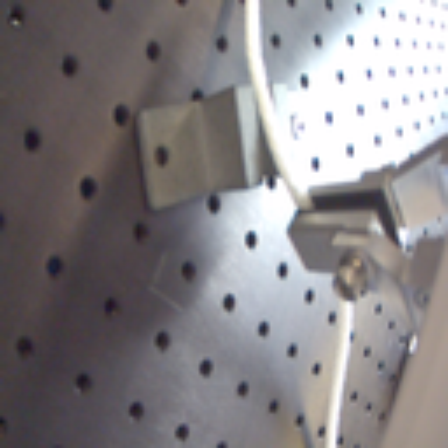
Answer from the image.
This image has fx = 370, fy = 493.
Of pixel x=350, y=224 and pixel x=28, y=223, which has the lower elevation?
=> Pixel x=28, y=223
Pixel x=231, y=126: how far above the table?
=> 0.023 m
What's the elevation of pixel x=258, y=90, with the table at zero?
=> 0.031 m
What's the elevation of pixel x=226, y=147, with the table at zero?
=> 0.018 m
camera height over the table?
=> 0.132 m
